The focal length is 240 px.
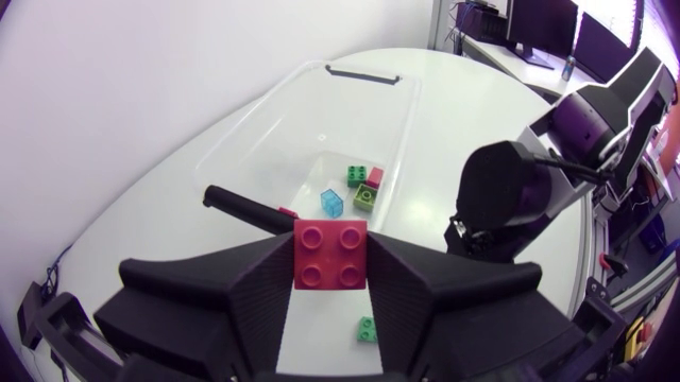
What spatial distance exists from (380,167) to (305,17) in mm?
522

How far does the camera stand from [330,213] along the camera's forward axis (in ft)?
1.217

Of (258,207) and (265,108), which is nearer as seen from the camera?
(258,207)

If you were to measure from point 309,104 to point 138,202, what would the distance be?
0.434 m

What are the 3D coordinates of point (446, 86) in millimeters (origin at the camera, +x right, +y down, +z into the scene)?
(362, -269, 651)

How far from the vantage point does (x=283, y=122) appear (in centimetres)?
33.1

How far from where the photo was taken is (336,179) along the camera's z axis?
42.6 cm

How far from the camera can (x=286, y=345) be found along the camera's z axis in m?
0.248

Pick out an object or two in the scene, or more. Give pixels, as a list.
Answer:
- clear container (287, 117)

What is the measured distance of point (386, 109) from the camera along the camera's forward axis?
377 millimetres

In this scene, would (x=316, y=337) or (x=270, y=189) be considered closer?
(x=316, y=337)

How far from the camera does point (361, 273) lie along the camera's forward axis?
9.4 centimetres

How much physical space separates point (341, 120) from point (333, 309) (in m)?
0.314

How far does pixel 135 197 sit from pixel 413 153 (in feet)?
2.049

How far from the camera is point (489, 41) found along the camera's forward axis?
1.026 metres

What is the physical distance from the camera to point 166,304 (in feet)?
0.123

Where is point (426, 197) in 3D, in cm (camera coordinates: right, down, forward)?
(16.6, 4.3, 38.9)

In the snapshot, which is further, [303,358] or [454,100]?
[454,100]
